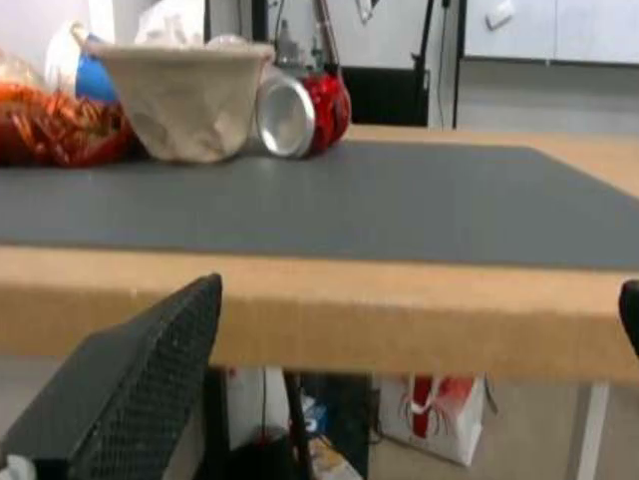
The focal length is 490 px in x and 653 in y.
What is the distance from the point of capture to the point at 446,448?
133.3cm

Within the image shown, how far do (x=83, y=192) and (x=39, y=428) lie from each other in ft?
0.84

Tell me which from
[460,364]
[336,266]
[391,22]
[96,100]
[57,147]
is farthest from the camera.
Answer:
[391,22]

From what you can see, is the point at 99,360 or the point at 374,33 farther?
the point at 374,33

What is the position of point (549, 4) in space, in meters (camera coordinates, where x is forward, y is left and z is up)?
(2.301, -1.137, 0.872)

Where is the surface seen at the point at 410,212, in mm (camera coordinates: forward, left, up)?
(259, -50, 11)

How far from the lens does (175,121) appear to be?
37.9 centimetres

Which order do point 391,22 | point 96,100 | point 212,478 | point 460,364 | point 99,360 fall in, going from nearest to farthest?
1. point 99,360
2. point 460,364
3. point 96,100
4. point 212,478
5. point 391,22

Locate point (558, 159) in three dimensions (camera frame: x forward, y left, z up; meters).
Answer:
(0.450, -0.233, 0.059)

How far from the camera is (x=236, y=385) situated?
116.7cm

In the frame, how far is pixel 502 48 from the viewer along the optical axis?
2.38 metres

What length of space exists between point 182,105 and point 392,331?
0.26 meters

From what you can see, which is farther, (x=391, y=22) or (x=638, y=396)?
(x=391, y=22)

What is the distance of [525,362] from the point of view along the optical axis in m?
0.16

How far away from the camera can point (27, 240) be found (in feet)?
0.72

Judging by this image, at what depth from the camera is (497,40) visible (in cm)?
237.4

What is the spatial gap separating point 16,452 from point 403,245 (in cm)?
16.1

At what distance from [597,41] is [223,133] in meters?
2.49

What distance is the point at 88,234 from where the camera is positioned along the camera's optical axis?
0.744 feet

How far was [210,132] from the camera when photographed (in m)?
0.39

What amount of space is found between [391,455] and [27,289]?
1.31 meters

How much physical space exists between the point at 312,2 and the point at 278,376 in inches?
75.76

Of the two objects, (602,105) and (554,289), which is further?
(602,105)
